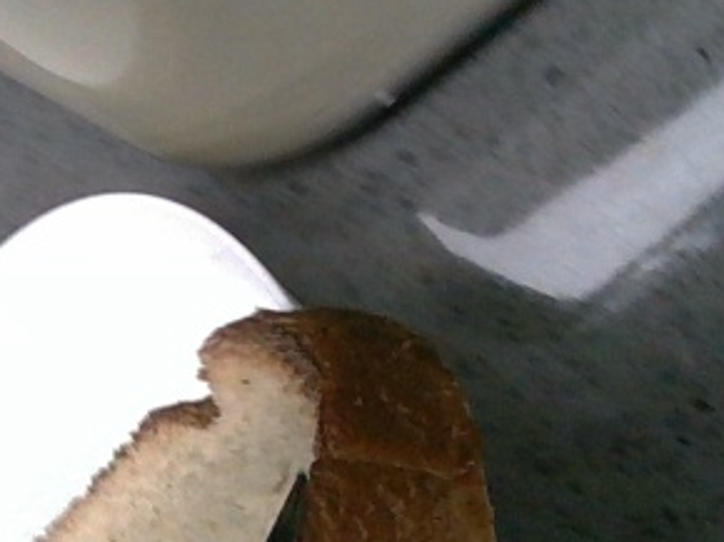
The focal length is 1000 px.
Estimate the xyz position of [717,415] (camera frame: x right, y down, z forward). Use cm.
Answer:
(5.4, 2.2, 15.9)

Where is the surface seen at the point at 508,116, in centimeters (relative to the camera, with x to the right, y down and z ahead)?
(2.6, -2.8, 18.5)

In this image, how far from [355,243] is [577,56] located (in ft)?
0.17

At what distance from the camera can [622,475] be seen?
16.3cm

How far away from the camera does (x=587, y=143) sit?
178 millimetres

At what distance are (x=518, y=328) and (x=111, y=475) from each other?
73 millimetres

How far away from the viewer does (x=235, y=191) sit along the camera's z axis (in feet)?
0.68

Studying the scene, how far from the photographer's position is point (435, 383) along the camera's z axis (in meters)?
0.08

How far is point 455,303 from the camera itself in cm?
18.1

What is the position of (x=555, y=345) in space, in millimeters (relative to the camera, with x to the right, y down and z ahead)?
(32, 13, 172)

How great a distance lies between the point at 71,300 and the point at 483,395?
0.297 feet

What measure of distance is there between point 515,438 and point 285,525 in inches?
3.68

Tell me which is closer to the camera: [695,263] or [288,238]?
[695,263]

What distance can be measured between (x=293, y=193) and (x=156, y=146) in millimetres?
35

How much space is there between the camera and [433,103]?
192 mm

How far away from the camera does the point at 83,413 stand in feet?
0.69

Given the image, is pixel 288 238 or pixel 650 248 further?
pixel 288 238

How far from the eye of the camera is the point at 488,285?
7.06 inches

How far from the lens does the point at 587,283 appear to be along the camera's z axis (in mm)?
172
